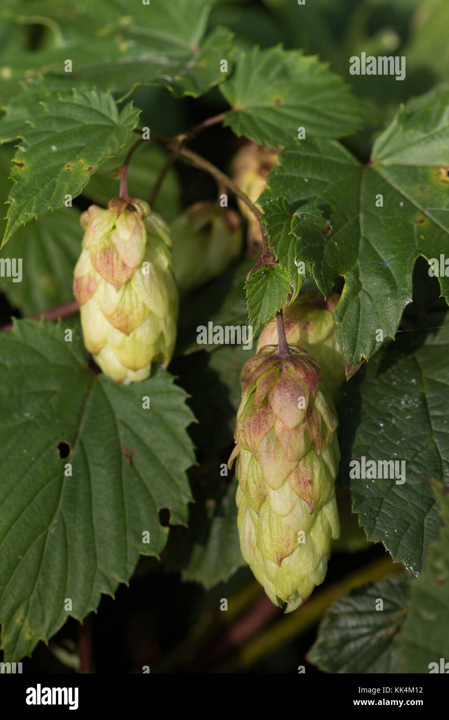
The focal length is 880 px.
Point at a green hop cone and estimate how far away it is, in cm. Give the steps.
Location: (286, 473)
Opposite edges: (274, 345), (289, 611)
Span in pixels = sqrt((289 - 274)^2 + (611 - 345)^2) = 266 px
Physical span ≈ 4.0 cm
Depth = focal length * physical span / span in pixels = 880 * 4.0 / 266 = 13.2 cm
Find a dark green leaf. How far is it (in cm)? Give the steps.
Location: (288, 99)
Opposite edges: (221, 87), (365, 112)
Span in pixels = sqrt((365 - 221)^2 + (112 - 87)^2) = 146 px
Physical span ≈ 2.9 cm
Depth = focal length * physical span / span in pixels = 880 * 2.9 / 146 = 17.5 cm
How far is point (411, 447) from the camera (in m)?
0.146
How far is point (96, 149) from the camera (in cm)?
14.8
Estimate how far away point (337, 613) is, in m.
0.174
